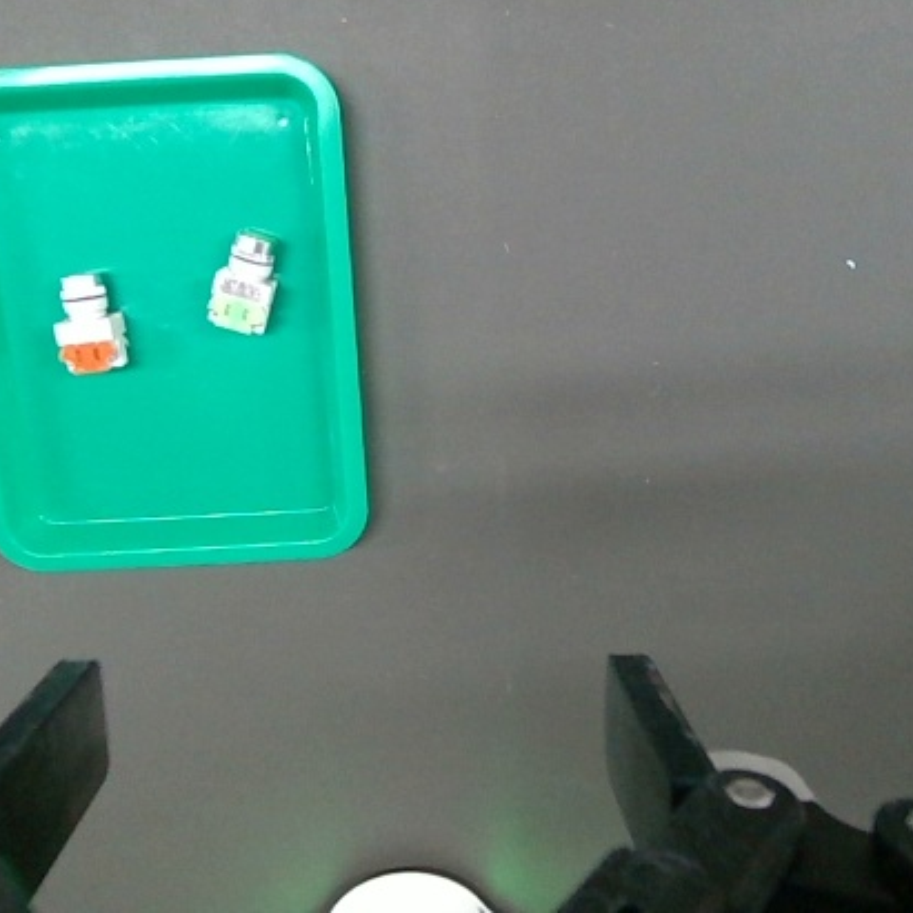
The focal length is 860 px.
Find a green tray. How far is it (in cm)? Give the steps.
Pixel: (212, 452)
Opposite edges: (123, 65), (157, 566)
Apparent span = sqrt((157 - 123)^2 + (566 - 65)^2) = 502 px
Real span ≈ 32.9 cm
Depth = focal length * real span / apparent span = 860 * 32.9 / 502 = 56.4 cm
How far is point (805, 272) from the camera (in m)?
0.58
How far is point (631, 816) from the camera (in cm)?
13.4
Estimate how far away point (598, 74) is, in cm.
54.4
